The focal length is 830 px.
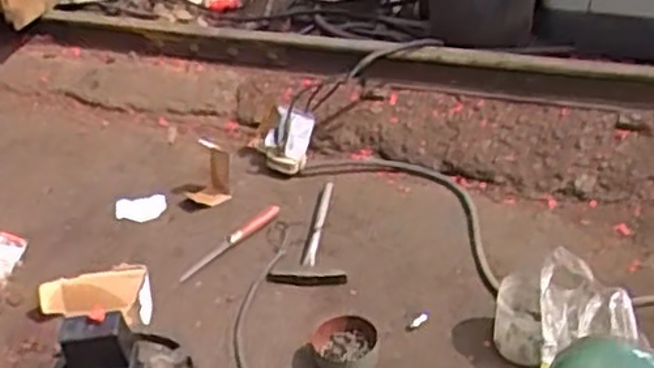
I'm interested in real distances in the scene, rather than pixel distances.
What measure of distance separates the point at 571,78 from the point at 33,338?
1223 millimetres

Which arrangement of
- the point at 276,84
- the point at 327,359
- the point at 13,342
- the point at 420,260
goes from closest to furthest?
the point at 327,359
the point at 13,342
the point at 420,260
the point at 276,84

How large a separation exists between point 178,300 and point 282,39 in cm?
73.2

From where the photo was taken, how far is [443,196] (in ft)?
5.56

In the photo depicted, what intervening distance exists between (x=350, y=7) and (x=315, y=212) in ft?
2.69

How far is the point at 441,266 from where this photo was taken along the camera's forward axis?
155.0cm

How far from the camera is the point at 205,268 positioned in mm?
1510

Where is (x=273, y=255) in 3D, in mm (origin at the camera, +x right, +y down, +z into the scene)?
(-98, 131, 1528)

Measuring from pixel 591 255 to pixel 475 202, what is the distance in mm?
248

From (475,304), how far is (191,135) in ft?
2.63

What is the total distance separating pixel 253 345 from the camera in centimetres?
139.9

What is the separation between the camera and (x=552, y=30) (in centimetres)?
218.7

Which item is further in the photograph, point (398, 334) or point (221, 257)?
point (221, 257)

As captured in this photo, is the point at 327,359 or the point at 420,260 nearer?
the point at 327,359

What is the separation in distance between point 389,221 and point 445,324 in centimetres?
32.5

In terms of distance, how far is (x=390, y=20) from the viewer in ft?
7.24

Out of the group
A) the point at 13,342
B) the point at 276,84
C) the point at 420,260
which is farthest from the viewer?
the point at 276,84

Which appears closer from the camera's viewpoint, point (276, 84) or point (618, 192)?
point (618, 192)

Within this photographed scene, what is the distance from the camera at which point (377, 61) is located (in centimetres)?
171.0

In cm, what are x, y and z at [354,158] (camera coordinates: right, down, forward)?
(5.8, -5.4, 173.9)

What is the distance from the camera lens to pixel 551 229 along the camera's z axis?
1.60 meters

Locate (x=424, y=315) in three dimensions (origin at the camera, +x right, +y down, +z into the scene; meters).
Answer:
(0.165, 0.221, 1.387)

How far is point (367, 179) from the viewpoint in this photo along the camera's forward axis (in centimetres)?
170.9
